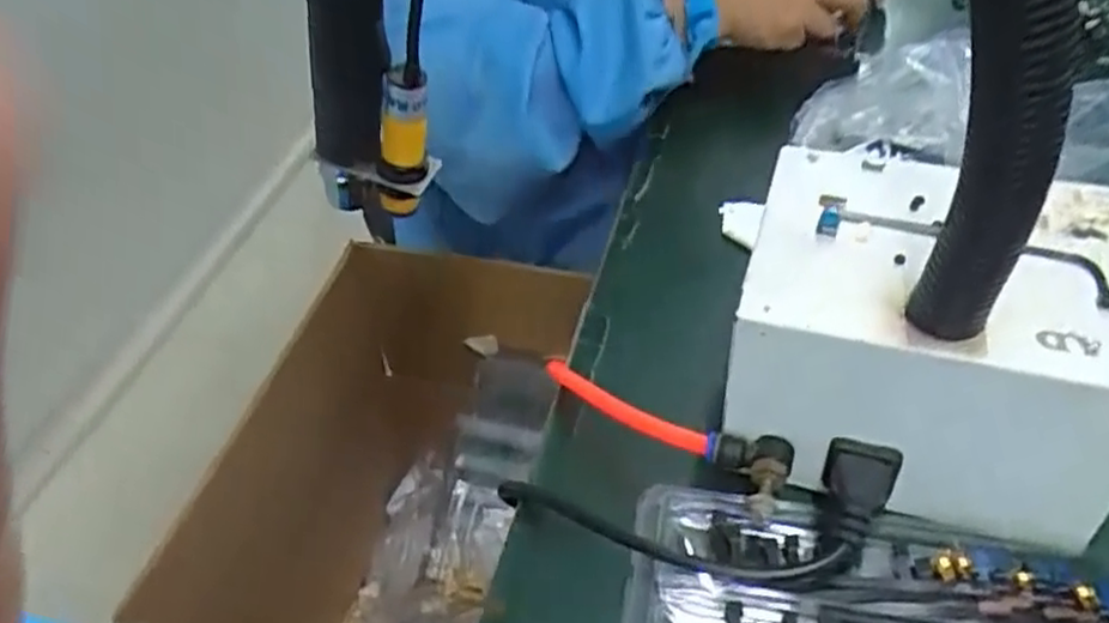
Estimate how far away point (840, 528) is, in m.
0.350
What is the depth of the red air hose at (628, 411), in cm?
42.4
